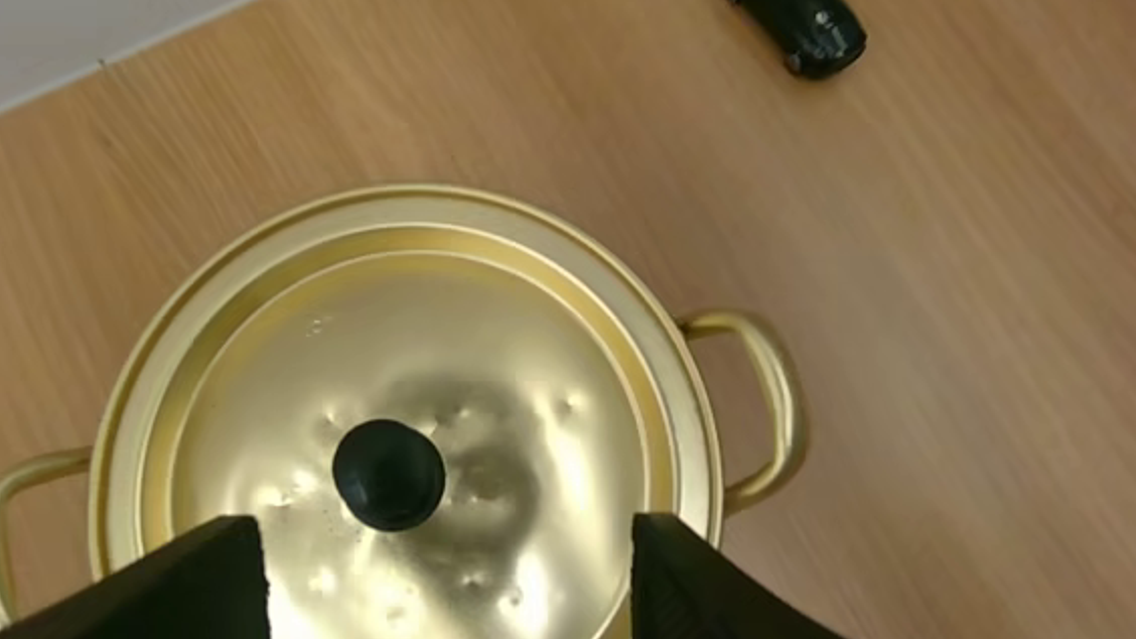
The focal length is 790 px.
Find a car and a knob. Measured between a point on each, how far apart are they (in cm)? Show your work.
Car: at (796, 5), depth: about 30.7 cm
Knob: at (389, 472), depth: about 18.3 cm
Gap across the image: about 21.4 cm
Depth gap = 30.7 - 18.3 = 12.4 cm
Distance = sqrt(gap across the image^2 + depth gap^2) = sqrt(21.4^2 + 12.4^2) = 24.7 cm
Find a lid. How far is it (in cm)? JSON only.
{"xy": [516, 450], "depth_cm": 21.1}
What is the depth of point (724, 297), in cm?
29.9
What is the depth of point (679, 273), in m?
0.301
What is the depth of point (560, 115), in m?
0.316
